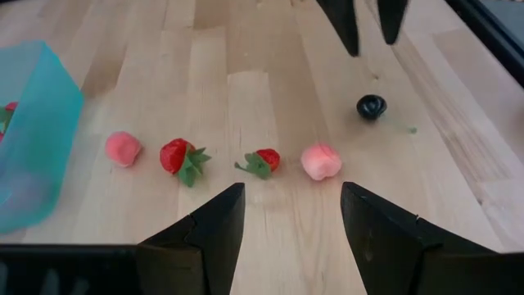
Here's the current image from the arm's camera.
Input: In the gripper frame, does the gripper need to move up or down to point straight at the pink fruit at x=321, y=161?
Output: down
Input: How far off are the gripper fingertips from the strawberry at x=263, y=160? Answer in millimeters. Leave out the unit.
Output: 107
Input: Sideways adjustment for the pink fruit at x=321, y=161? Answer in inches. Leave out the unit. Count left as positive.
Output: -1.3
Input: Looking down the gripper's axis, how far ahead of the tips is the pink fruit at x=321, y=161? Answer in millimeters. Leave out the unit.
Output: 93
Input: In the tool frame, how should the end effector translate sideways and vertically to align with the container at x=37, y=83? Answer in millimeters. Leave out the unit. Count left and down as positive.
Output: (225, -30)
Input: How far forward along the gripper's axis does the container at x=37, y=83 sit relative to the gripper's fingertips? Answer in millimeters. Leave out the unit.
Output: 157
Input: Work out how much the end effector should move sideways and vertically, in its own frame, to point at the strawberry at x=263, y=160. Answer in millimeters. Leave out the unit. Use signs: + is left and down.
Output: (11, 26)
